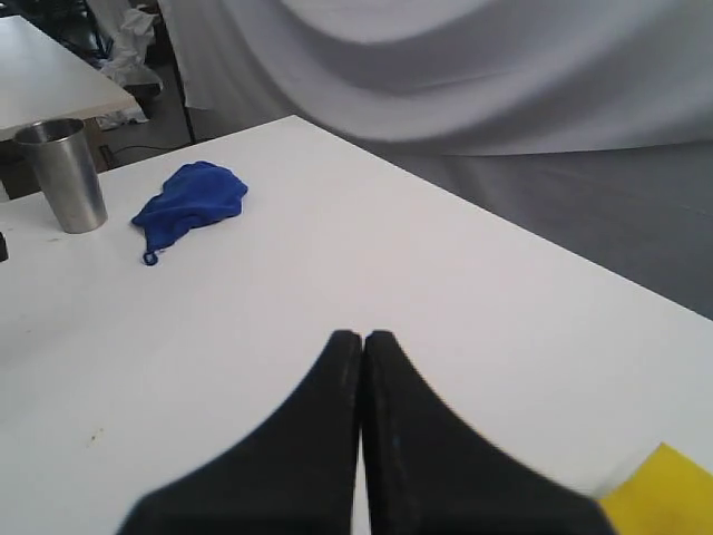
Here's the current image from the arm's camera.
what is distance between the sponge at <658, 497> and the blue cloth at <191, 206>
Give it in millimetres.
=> Roughly 636 millimetres.
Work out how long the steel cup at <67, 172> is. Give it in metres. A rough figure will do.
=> Around 0.16 metres, longest side.
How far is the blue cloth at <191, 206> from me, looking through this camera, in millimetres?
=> 778 millimetres or so.
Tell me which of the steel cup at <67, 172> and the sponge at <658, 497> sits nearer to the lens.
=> The sponge sits closer.
